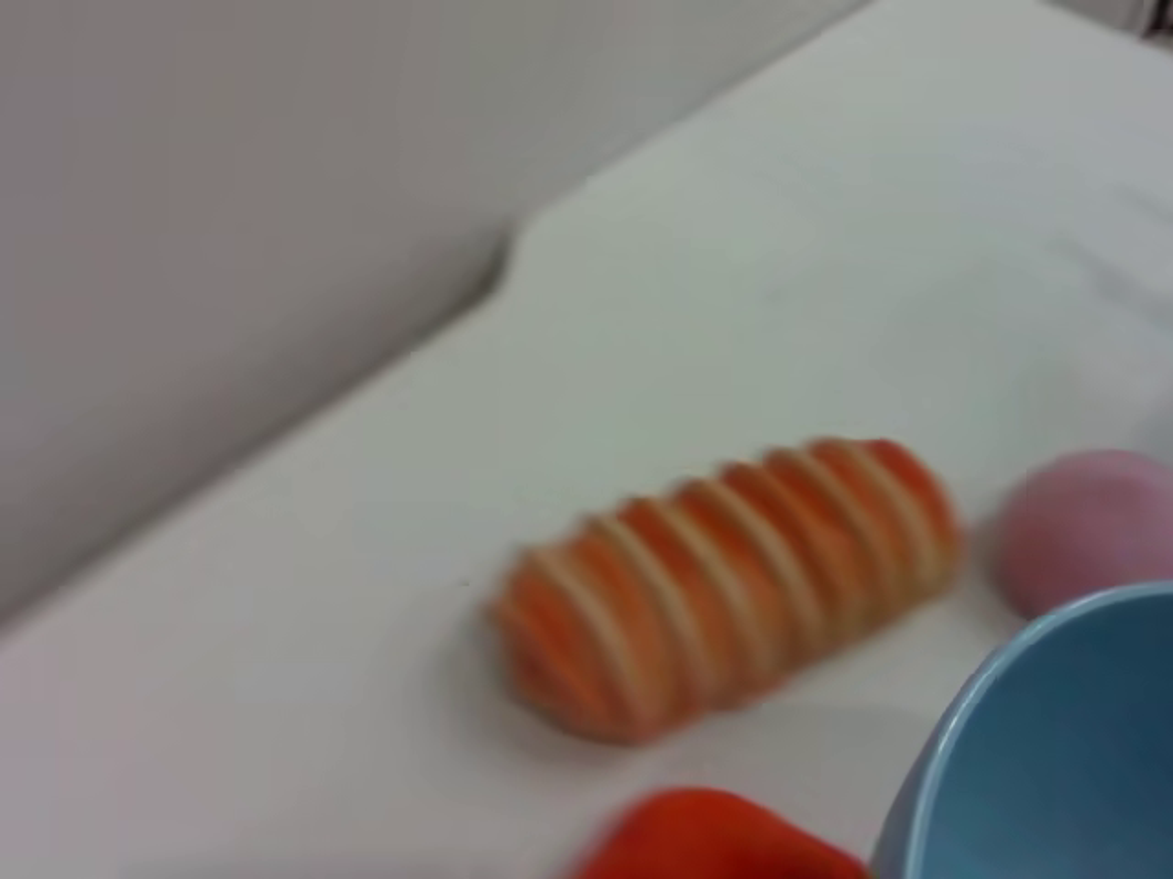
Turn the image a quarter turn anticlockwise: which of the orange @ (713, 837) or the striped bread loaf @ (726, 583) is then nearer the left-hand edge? the striped bread loaf
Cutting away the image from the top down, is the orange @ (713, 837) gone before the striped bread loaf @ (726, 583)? no
